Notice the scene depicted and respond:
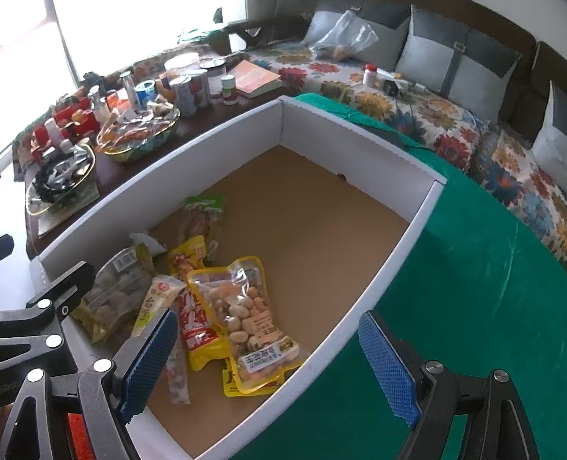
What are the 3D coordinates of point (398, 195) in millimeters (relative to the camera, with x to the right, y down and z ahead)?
(178, -54, 376)

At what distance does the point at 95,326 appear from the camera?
22.6 centimetres

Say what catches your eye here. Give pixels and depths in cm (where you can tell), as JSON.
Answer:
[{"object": "green-topped pack", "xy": [201, 215], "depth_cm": 36.3}, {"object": "flowered sofa", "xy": [417, 105], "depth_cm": 81.5}, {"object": "white cardboard box", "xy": [354, 131], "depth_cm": 36.3}, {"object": "pale green stick pack", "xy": [157, 304]}]

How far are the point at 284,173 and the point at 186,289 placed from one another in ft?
0.845

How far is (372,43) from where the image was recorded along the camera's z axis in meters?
0.965

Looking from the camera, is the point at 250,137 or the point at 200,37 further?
the point at 200,37

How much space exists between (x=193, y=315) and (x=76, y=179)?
525 mm

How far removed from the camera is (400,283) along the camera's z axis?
1.067 ft

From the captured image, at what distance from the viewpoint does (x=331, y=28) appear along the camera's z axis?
1.043 metres

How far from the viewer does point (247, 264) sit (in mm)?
315

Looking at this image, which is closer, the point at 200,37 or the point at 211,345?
the point at 211,345

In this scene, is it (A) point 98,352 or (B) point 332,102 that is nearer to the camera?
(A) point 98,352

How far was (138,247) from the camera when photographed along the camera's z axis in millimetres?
287

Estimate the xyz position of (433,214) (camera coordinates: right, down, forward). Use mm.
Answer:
(261, -28, 400)

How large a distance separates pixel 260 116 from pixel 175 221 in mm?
221

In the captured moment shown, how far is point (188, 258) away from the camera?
31.8 centimetres

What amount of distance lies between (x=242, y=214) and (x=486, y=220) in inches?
18.24

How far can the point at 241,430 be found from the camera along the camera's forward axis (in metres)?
0.146
